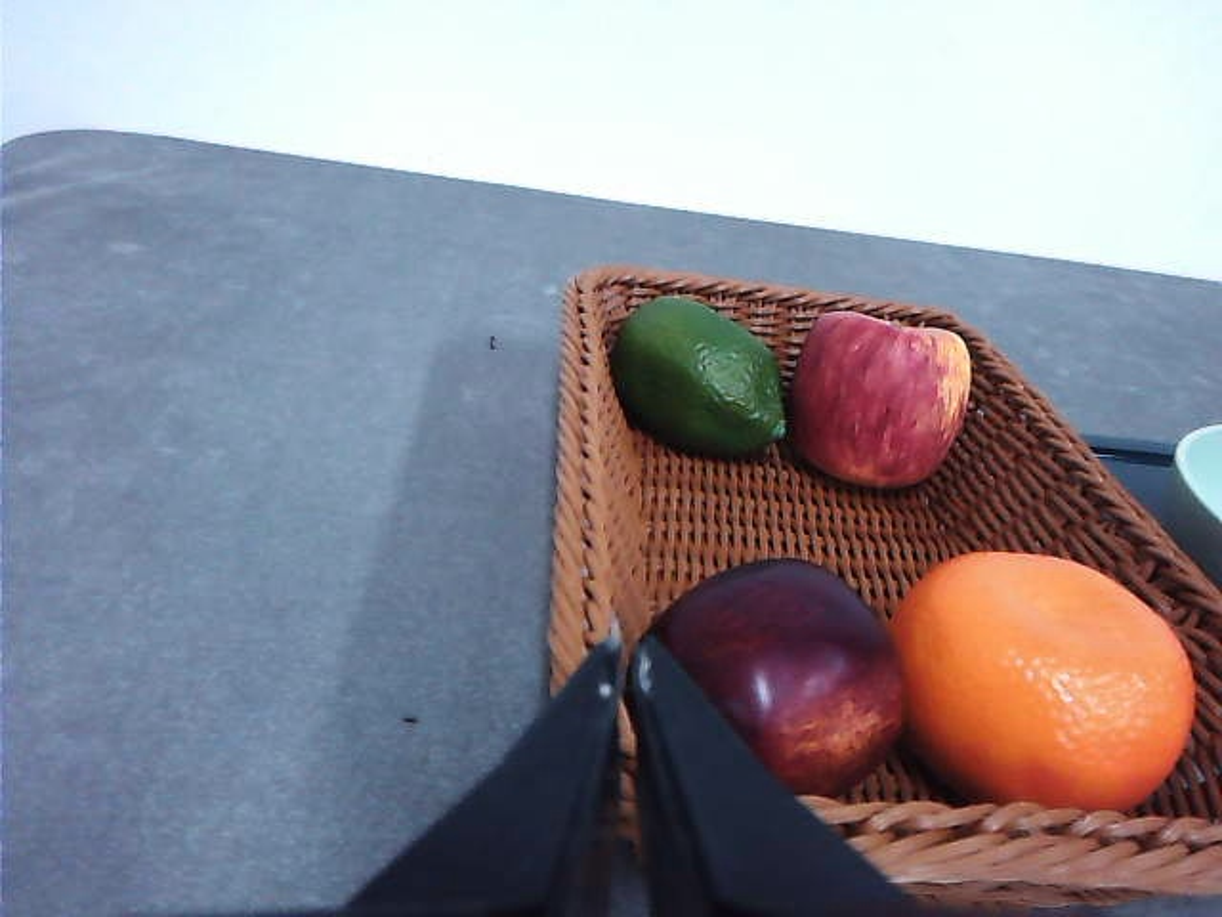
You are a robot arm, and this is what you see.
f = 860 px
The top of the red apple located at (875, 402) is 0.08 meters above the table.
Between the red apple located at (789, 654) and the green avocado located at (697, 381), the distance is 0.17 meters.
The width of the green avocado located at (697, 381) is 0.06 meters.
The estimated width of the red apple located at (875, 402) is 0.07 meters.
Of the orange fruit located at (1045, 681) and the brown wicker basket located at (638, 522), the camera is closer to the orange fruit.
